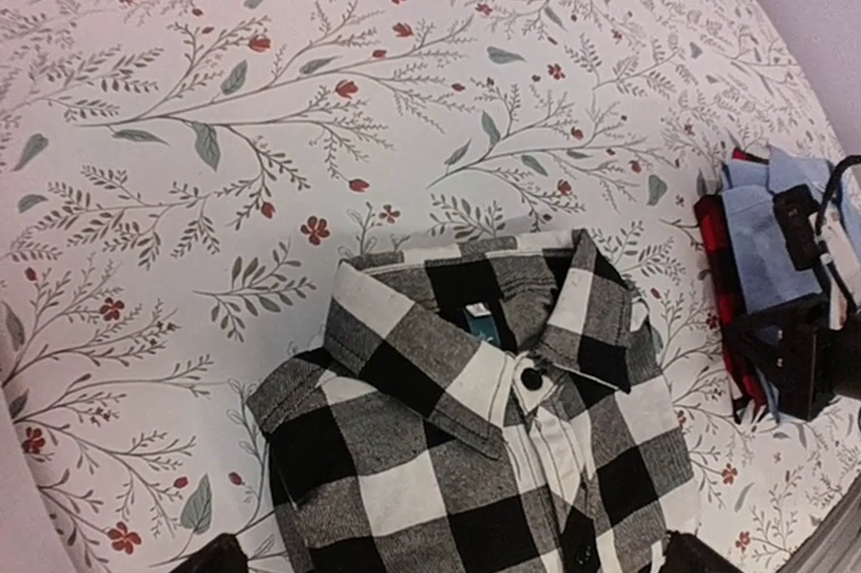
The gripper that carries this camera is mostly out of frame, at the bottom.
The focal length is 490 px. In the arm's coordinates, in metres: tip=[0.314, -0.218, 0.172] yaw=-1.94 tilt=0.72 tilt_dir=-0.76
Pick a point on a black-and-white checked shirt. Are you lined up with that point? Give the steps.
Black-and-white checked shirt: pixel (482, 476)
Spot straight below the gripper: (368, 490)
Gap right in the image ≈ 0.054 m
Gap up in the image ≈ 0.006 m
Image right, in the arm's axes = (cos(yaw), sin(yaw)) = (cos(-1.94), sin(-1.94)) = (-0.361, -0.933)
Image up, in the arm's axes = (-sin(yaw), cos(yaw)) = (0.933, -0.361)
Move = gap right * image right + gap up * image up = 0.054 * (-0.361, -0.933) + 0.006 * (0.933, -0.361) = (-0.014, -0.053) m
New position = tip + move = (0.314, -0.218) + (-0.014, -0.053) = (0.300, -0.271) m
Length of the move = sqrt((-0.014)^2 + (-0.053)^2) = 0.055 m
Lined up (within 0.02 m)? 0.055 >= 0.02, so no
